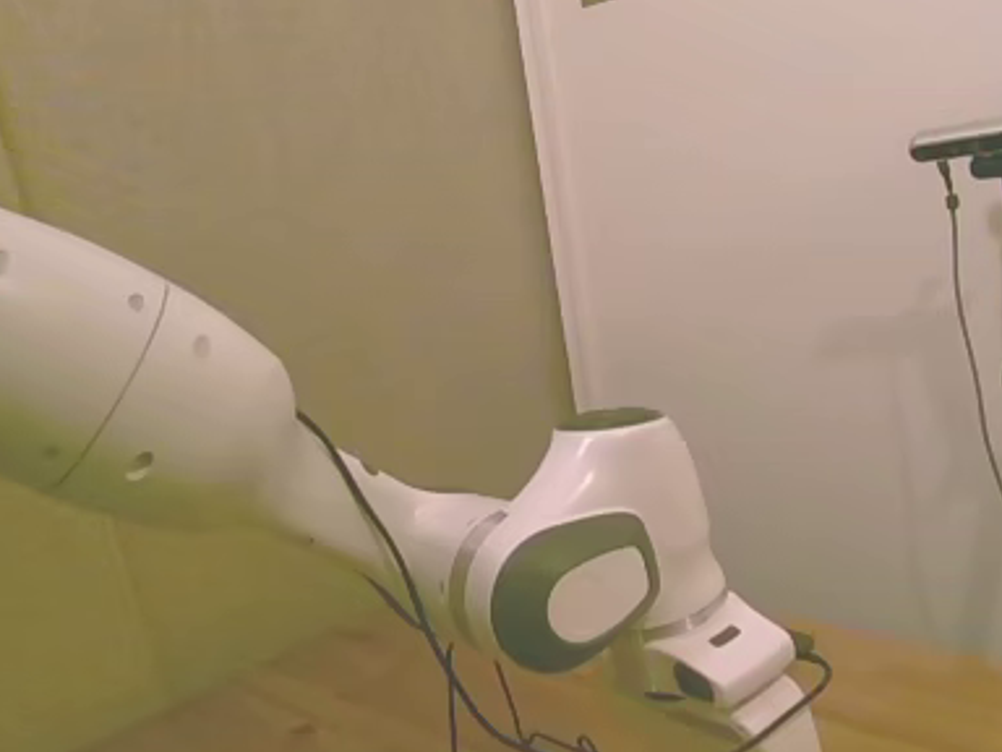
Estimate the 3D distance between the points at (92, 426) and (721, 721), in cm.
40.3
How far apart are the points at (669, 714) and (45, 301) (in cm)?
45.3
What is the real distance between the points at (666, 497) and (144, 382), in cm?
30.1
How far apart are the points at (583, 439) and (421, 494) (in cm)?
12.1
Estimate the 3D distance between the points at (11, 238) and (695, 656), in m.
0.414
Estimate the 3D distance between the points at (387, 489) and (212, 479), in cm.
18.4
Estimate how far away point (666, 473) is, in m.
0.620
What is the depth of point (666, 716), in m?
0.696
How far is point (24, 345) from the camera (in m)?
0.398
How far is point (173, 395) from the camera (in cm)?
42.9
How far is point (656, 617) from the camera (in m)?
0.633
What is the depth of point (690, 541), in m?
0.632
